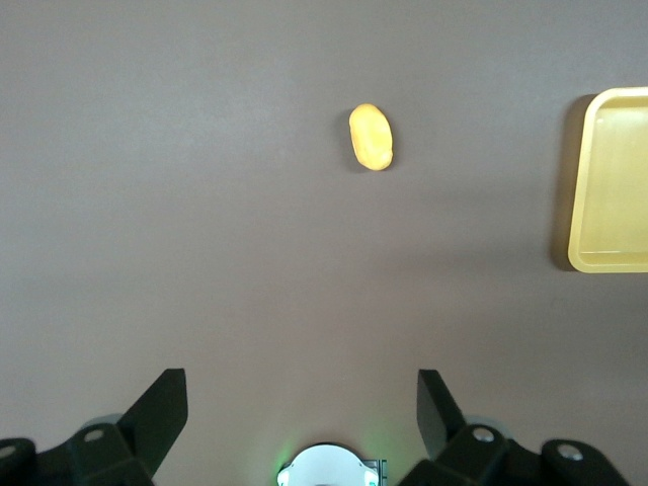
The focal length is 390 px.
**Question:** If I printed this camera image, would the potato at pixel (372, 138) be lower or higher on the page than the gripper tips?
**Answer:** Higher

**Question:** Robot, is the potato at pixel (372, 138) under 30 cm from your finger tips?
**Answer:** No

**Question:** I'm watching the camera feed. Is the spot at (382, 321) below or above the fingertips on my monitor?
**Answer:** Above

